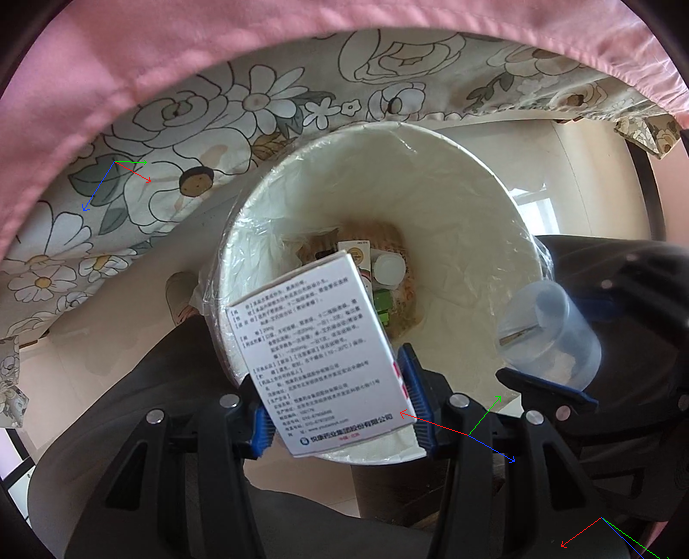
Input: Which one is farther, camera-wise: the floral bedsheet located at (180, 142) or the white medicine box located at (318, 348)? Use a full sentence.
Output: Of the floral bedsheet located at (180, 142) and the white medicine box located at (318, 348), the one farther from the camera is the floral bedsheet.
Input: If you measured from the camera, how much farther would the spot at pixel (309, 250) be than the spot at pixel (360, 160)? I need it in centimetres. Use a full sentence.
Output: Depth-wise, the spot at pixel (309, 250) exceeds the spot at pixel (360, 160) by 20.7 cm.
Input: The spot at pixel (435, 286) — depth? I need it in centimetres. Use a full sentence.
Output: Relative to the camera, the spot at pixel (435, 286) sits at a depth of 35.3 cm.
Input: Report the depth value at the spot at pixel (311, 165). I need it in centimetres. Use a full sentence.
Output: The range from the camera to the spot at pixel (311, 165) is 17.1 cm.
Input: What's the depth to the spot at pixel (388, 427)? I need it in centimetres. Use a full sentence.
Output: The camera sees the spot at pixel (388, 427) at a depth of 7.1 cm.
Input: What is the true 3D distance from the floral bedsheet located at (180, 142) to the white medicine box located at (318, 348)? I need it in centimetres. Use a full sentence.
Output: The distance of the floral bedsheet located at (180, 142) from the white medicine box located at (318, 348) is about 13.0 cm.
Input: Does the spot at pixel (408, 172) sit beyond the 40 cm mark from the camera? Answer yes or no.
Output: No
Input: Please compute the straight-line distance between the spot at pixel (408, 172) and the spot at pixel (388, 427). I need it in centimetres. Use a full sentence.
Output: The actual distance between the spot at pixel (408, 172) and the spot at pixel (388, 427) is close to 21.0 cm.
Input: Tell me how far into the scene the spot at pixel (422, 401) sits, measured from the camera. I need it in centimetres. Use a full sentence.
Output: The spot at pixel (422, 401) sits 7.9 cm from the camera.
